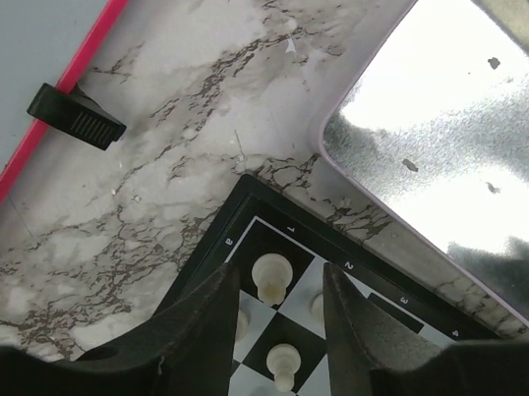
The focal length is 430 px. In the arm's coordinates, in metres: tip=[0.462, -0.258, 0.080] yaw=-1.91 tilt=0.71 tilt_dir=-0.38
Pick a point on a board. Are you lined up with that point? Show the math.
Board: at (261, 225)
Going straight down, the gripper lands at: (279, 244)
Gap right in the image: about -0.008 m
Gap up in the image: about 0.009 m
Image right, in the arm's axes = (cos(yaw), sin(yaw)) = (cos(-1.91), sin(-1.91)) = (-0.333, -0.943)
Image up, in the arm's axes = (-sin(yaw), cos(yaw)) = (0.943, -0.333)
Move = gap right * image right + gap up * image up = -0.008 * (-0.333, -0.943) + 0.009 * (0.943, -0.333) = (0.011, 0.005) m
Target = tip + move = (0.462, -0.258) + (0.011, 0.005) = (0.473, -0.253) m
Length of the move = sqrt(0.011^2 + 0.005^2) = 0.012 m
Lined up (within 0.02 m)? 0.012 < 0.02, so yes
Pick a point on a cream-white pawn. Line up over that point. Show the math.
Cream-white pawn: at (283, 361)
Going straight down, the gripper lands at: (279, 244)
Gap right in the image: about 0.001 m
Gap up in the image: about -0.055 m
Image right, in the arm's axes = (cos(yaw), sin(yaw)) = (cos(-1.91), sin(-1.91)) = (-0.333, -0.943)
Image up, in the arm's axes = (-sin(yaw), cos(yaw)) = (0.943, -0.333)
Move = gap right * image right + gap up * image up = 0.001 * (-0.333, -0.943) + (-0.055) * (0.943, -0.333) = (-0.052, 0.017) m
Target = tip + move = (0.462, -0.258) + (-0.052, 0.017) = (0.410, -0.241) m
Length of the move = sqrt((-0.052)^2 + 0.017^2) = 0.055 m
Lined up to begin with (within 0.02 m)? 0.055 >= 0.02, so no
